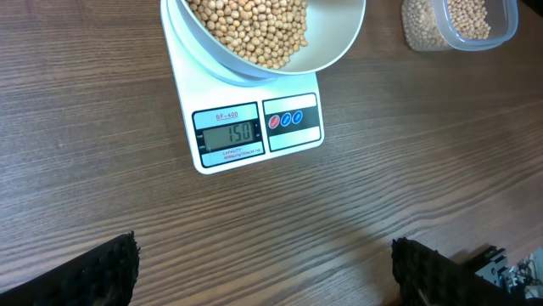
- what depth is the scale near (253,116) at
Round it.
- 28 centimetres
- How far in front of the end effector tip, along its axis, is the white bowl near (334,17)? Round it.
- 22 centimetres
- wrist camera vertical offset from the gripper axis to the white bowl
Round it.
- 7 centimetres up
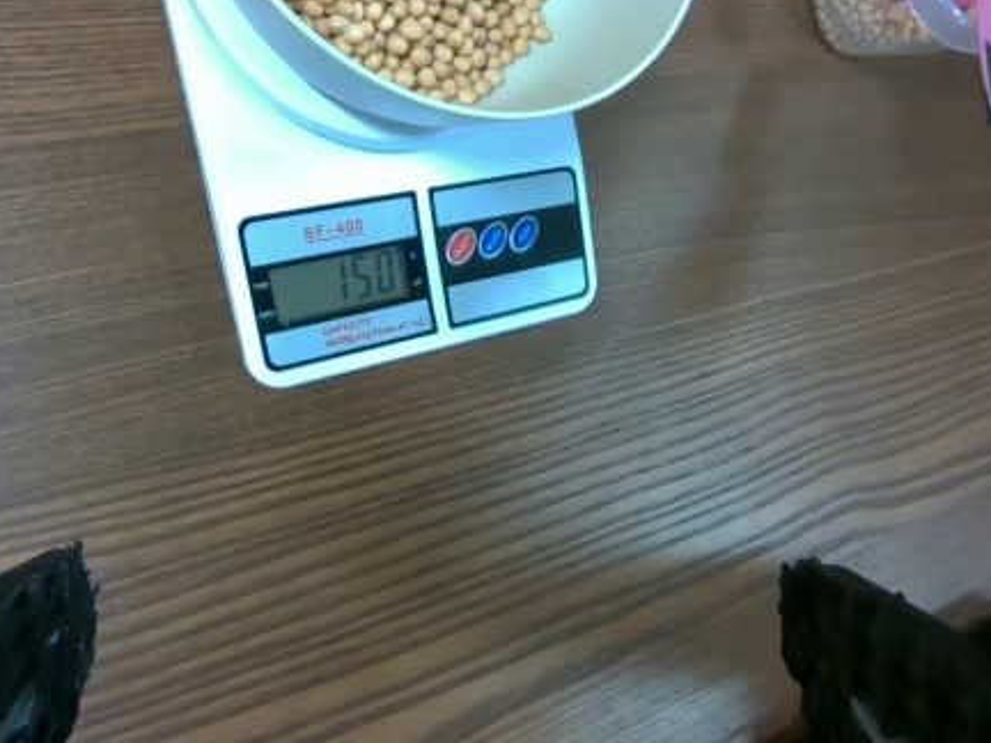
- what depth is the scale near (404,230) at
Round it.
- 28 centimetres
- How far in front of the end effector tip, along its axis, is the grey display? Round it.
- 18 centimetres
